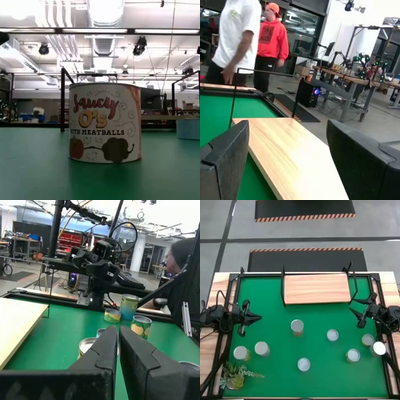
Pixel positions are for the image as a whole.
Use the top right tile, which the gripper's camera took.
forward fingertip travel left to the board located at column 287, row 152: 20.8 centimetres
